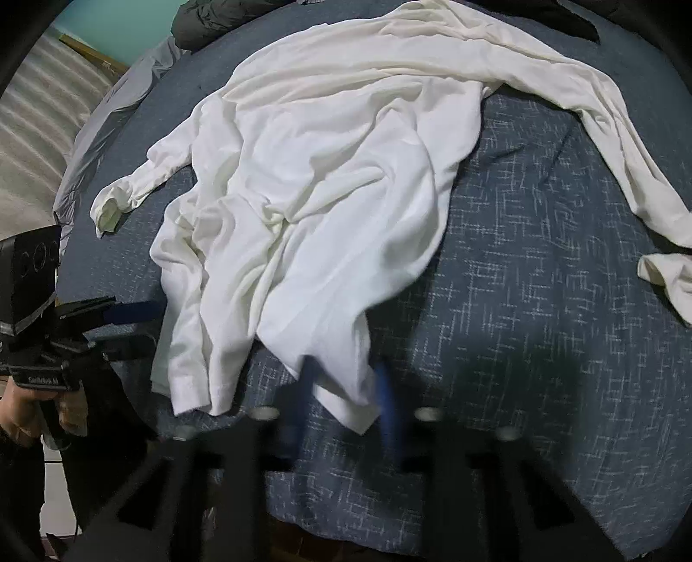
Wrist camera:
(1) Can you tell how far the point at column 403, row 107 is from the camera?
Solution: Close to 175 millimeters.
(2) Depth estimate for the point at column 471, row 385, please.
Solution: 122 millimeters, roughly.
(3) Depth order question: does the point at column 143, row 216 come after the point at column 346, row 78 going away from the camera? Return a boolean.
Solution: true
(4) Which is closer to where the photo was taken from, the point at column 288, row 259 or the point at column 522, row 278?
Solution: I'd say the point at column 522, row 278.
